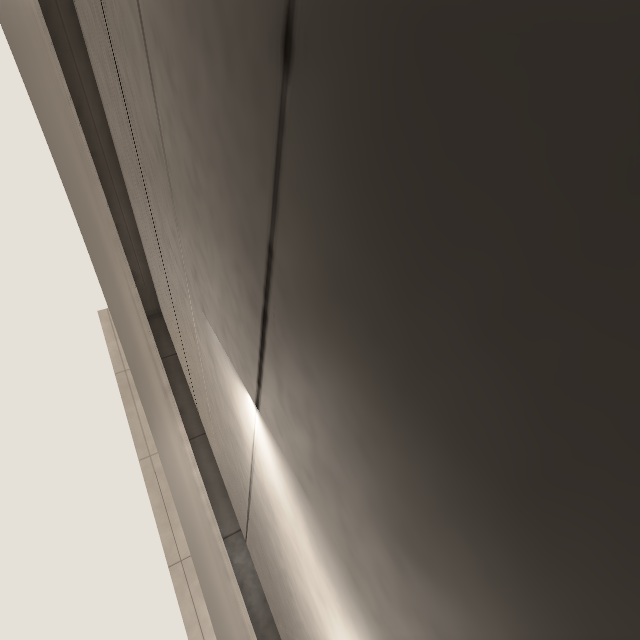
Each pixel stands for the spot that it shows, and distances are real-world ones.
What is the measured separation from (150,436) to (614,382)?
2021 millimetres

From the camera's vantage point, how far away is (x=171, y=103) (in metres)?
0.37

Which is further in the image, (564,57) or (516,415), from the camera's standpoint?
(516,415)

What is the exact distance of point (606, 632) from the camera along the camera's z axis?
10.4 centimetres

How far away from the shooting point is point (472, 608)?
16.2 centimetres

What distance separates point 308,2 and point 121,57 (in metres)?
0.58

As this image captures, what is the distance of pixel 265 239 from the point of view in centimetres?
25.2

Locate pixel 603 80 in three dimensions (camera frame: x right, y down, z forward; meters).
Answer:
(0.047, -0.040, 0.068)

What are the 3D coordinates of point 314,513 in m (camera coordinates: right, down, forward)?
(-0.005, 0.173, 0.364)

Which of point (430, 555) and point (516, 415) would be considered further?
point (430, 555)

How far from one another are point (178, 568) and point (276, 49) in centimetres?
187.3

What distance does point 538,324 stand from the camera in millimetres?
94

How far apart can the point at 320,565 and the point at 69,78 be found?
142.1 centimetres

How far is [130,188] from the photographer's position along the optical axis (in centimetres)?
132.5

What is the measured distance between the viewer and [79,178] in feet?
0.10

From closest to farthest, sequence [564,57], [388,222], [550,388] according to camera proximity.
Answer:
1. [564,57]
2. [550,388]
3. [388,222]

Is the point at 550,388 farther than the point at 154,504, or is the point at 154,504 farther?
the point at 154,504

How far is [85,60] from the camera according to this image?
3.827 feet

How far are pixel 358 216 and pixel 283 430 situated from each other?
269mm

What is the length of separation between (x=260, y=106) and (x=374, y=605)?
0.32 metres

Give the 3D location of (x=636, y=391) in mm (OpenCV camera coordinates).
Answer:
(61, 14, 79)

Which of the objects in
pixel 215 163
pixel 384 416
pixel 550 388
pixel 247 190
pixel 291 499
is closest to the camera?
pixel 550 388

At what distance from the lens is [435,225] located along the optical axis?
0.375ft
